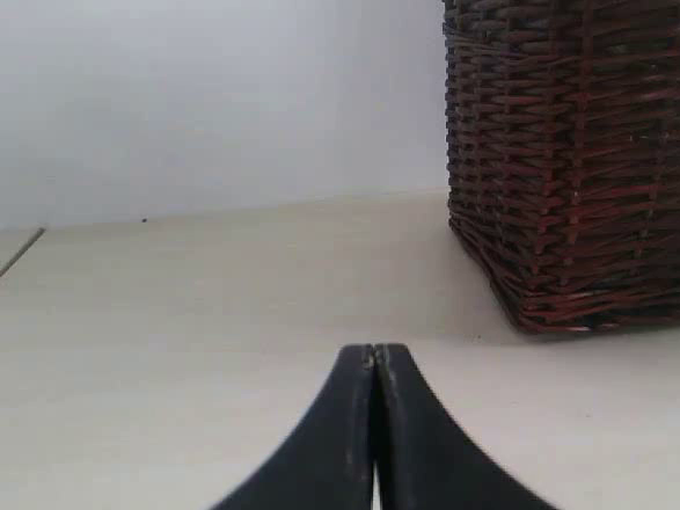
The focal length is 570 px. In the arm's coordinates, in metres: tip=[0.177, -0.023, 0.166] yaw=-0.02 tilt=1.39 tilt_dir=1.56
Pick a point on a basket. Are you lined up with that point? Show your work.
Basket: pixel (591, 155)
Going straight down, the gripper lands: below the image
Error right in the image ≈ 0.135 m
Error up in the image ≈ 0.249 m
Image right, in the arm's axes = (cos(yaw), sin(yaw)) = (cos(-0.02), sin(-0.02)) = (1.000, -0.020)
Image up, in the arm's axes = (-sin(yaw), cos(yaw)) = (0.020, 1.000)
Move = error right × image right + error up × image up = 0.135 × (1.000, -0.020) + 0.249 × (0.020, 1.000) = (0.140, 0.246) m
Goal = tip + move = (0.177, -0.023) + (0.140, 0.246) = (0.317, 0.223) m
Distance to move = √(0.140² + 0.246²) = 0.283 m
Lined up (within 0.02 m)? 0.283 ≥ 0.02, so no
